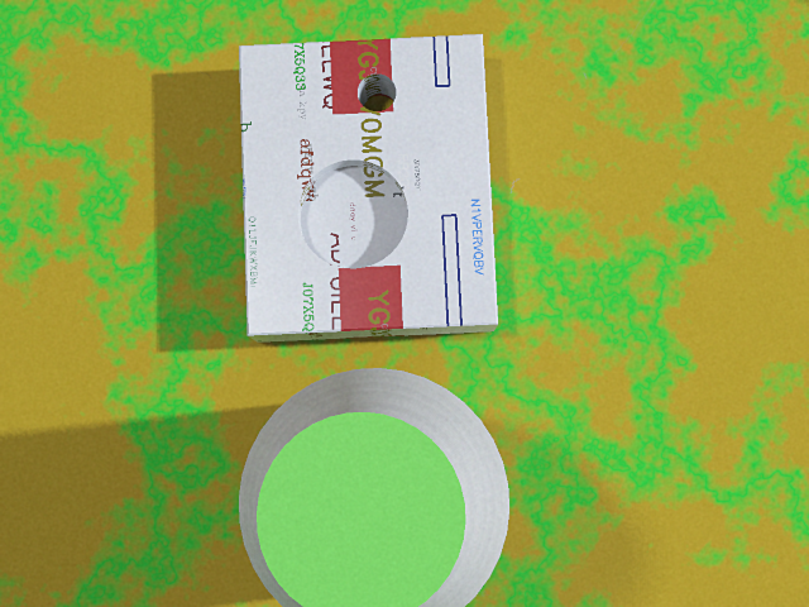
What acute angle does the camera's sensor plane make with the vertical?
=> Roughly 83°.
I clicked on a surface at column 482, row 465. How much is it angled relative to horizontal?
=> Roughly 69°.
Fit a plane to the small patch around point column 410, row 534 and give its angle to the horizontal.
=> Roughly 0°.
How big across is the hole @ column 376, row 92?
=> Roughly 1.0 cm.
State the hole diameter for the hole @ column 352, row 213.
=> Roughly 2.8 cm.
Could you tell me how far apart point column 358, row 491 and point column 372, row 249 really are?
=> Roughly 14.4 cm.
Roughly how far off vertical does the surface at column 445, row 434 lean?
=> Roughly 21°.
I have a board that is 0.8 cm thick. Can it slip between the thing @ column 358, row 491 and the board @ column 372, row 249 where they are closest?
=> Yes.
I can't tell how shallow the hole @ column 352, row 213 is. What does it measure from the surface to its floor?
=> Roughly 0.7 cm.
